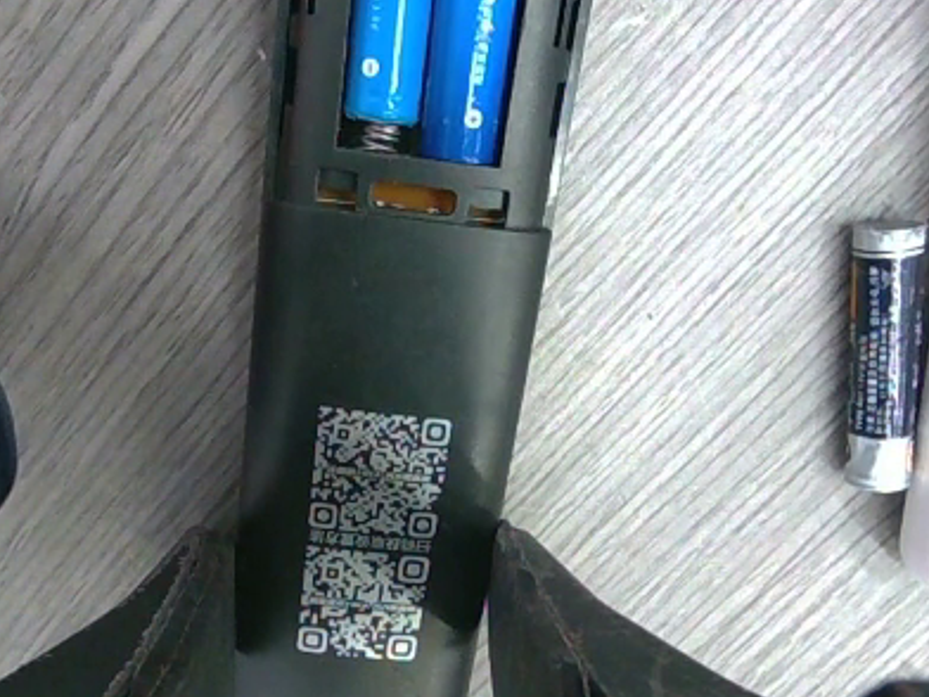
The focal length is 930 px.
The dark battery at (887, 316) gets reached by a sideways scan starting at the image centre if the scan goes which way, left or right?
Right.
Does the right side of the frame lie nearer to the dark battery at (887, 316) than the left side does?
Yes.
